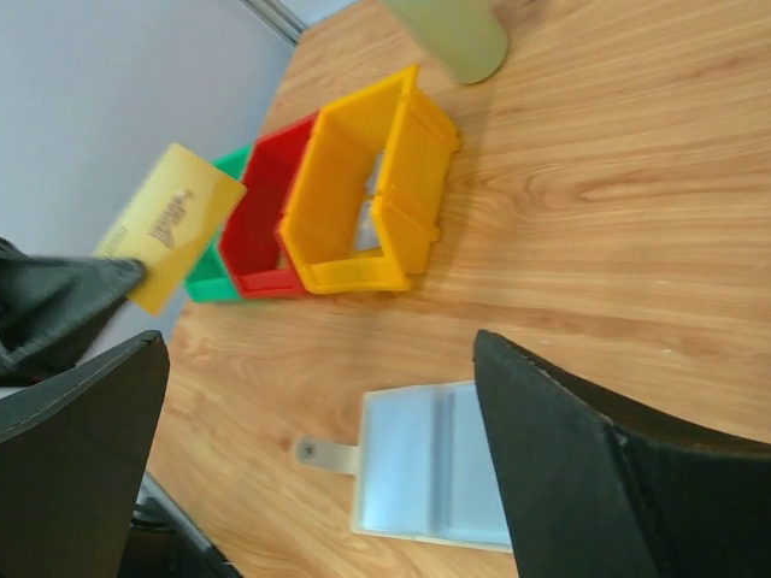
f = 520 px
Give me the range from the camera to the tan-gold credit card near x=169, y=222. around 0.281 m
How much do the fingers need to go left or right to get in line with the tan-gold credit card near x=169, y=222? left: 0.076 m
